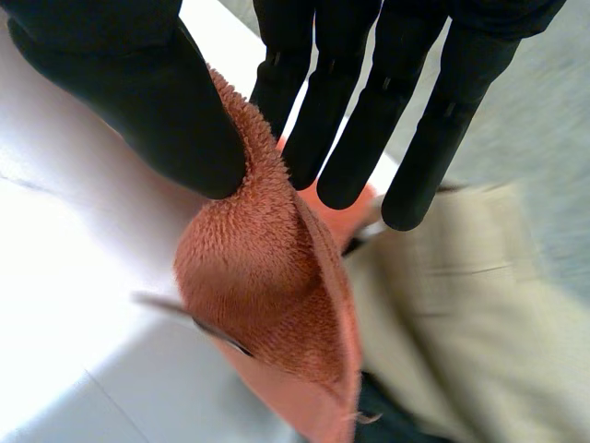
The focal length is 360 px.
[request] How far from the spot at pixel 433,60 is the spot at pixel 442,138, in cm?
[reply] roughly 48.8cm
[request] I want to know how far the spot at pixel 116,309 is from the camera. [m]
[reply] The camera is 0.204m from the spot at pixel 116,309.
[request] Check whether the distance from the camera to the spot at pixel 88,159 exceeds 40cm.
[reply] nope
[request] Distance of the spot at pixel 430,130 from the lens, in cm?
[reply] 12.5cm or so.
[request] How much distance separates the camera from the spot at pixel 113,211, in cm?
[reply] It's 24.3cm away.
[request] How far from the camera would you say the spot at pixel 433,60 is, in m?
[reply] The spot at pixel 433,60 sits about 0.536m away.
